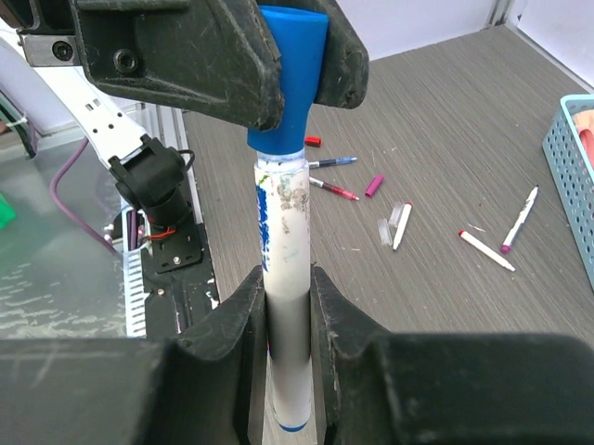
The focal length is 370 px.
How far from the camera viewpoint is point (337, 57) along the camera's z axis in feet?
0.265

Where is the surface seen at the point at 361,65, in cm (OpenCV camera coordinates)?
(1.5, -3.5, 7.9)

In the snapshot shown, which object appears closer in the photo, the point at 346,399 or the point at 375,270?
the point at 346,399

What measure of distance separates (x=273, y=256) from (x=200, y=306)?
1.349ft

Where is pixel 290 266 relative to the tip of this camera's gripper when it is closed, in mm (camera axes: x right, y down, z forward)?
(2, -6, -40)

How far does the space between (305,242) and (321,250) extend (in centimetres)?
41.1

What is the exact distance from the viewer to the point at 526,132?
0.598 m

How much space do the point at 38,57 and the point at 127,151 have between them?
1.158ft

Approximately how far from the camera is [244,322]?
87 mm

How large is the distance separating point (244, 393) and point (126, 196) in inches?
17.89

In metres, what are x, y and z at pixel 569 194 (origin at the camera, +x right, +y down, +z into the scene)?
(0.386, -0.045, 0.501)

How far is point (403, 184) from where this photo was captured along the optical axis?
566 mm

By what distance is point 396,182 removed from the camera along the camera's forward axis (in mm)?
570

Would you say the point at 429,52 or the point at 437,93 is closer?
the point at 437,93

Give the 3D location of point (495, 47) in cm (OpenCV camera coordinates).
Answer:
(41.0, -36.2, 72.9)

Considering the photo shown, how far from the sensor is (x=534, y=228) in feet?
1.646

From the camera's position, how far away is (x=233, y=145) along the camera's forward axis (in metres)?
0.654

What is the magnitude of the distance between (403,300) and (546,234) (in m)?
0.225

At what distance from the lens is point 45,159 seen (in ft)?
2.245

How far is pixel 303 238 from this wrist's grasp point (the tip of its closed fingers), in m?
0.043

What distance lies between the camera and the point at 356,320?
0.284 feet

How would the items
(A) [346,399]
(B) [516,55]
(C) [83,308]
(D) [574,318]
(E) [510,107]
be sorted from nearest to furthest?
(A) [346,399] → (D) [574,318] → (C) [83,308] → (E) [510,107] → (B) [516,55]

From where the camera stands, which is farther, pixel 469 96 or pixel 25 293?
pixel 469 96

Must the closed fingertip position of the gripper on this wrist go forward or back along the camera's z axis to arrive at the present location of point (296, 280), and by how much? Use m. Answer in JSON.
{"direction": "back", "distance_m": 0.038}

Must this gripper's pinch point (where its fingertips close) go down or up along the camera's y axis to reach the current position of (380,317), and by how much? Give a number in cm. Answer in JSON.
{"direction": "down", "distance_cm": 9.6}

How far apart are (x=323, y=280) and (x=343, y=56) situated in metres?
0.068

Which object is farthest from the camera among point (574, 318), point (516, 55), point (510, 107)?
point (516, 55)
